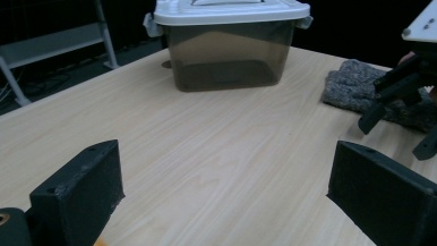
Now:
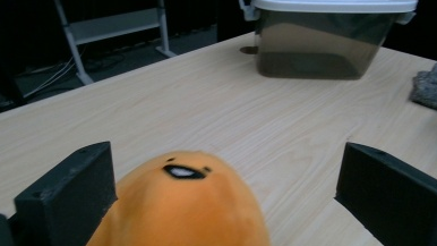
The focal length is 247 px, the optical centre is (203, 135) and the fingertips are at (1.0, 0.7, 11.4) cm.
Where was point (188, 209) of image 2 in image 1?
out of view
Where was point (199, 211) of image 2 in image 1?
out of view
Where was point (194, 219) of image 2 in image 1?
out of view
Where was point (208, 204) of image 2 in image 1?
out of view
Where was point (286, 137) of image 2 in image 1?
[196, 159]
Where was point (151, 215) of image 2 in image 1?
out of view
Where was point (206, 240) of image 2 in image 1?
out of view
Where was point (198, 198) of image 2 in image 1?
out of view
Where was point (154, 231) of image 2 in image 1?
out of view
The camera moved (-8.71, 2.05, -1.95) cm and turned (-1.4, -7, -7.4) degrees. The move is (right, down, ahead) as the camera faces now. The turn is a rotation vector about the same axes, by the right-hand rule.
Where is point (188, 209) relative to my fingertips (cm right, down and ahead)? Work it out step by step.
In image 1: out of view, so can't triangulate
Estimated depth ~ 13.0 cm
Right of the camera = (x - centre x) * depth / focal length = (188 - 203) * 13.0 / 247 = -0.8 cm
Down from the camera = (y - centre y) * depth / focal length = (209 - 135) * 13.0 / 247 = 3.9 cm
From the fingertips = (right, down, depth) - fingertips = (-0.8, 3.9, 13.0) - (1.0, 0.7, 11.4) = (-1.8, 3.2, 1.6) cm
Between the fingers? no
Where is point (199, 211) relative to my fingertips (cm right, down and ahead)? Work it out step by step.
In image 1: out of view, so can't triangulate
Estimated depth ~ 13.1 cm
Right of the camera = (x - centre x) * depth / focal length = (199 - 203) * 13.1 / 247 = -0.2 cm
Down from the camera = (y - centre y) * depth / focal length = (211 - 135) * 13.1 / 247 = 4.0 cm
From the fingertips = (right, down, depth) - fingertips = (-0.2, 4.0, 13.1) - (1.0, 0.7, 11.4) = (-1.2, 3.3, 1.7) cm
Between the fingers? no
